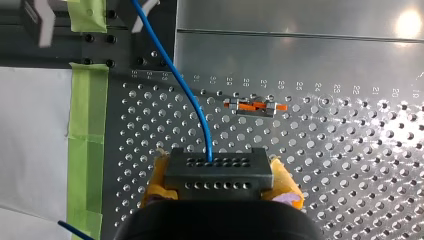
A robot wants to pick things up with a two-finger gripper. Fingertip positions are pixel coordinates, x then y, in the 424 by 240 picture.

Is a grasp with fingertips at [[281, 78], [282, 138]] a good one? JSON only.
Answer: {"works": true}

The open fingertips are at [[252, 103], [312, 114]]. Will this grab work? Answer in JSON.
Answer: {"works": false, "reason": "finger_hits_object"}

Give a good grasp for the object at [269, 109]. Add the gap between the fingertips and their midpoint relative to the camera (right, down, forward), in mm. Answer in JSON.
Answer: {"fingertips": [[259, 131], [261, 86]], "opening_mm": 32, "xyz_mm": [34, -14, 219]}

